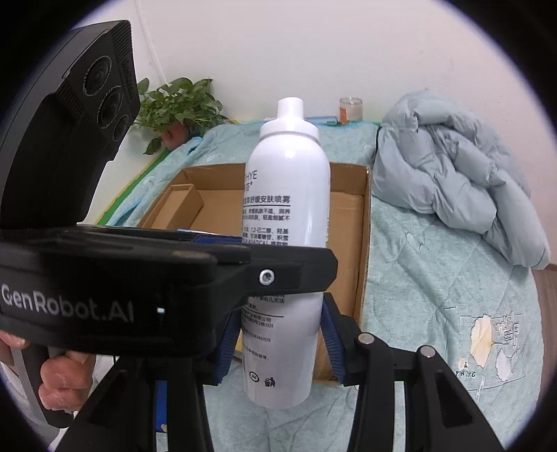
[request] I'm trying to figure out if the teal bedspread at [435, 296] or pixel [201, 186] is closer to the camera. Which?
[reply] The teal bedspread at [435, 296].
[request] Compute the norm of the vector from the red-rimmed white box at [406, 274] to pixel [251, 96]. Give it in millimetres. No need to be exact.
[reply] No red-rimmed white box in this image.
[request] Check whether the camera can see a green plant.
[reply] Yes.
